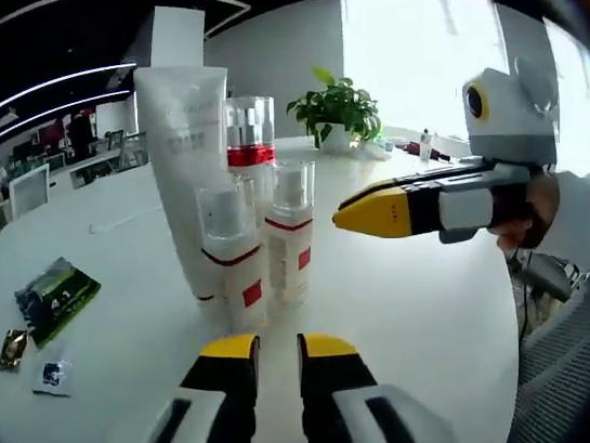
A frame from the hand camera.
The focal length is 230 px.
- nearer the camera, the tall white tube at (180, 132) or the white table at (417, 307): the tall white tube
- depth at point (158, 85): 3.5 inches
- measured depth of point (149, 187): 19.7 inches
- the potted plant at (337, 111) vs the red collar at (250, 157) nearer: the red collar
- distance camera to point (135, 239): 10.9 inches
- farther item, point (241, 95) vs point (153, 59): point (241, 95)
